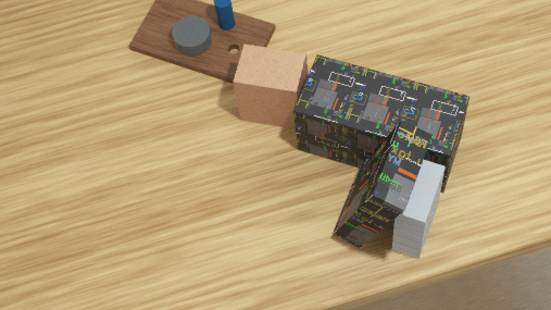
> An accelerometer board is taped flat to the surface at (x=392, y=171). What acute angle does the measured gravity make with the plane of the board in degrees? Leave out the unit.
72
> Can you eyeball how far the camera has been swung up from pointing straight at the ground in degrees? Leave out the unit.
28
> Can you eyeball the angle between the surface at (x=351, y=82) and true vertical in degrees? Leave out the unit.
90
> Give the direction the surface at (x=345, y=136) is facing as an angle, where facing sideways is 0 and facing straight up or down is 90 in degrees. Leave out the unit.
0
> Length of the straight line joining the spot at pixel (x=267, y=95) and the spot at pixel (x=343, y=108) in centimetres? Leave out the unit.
9.3
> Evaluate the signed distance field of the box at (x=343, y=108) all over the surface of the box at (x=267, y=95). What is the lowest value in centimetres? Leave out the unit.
0.6
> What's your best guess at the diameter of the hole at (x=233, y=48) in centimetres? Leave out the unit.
1.5
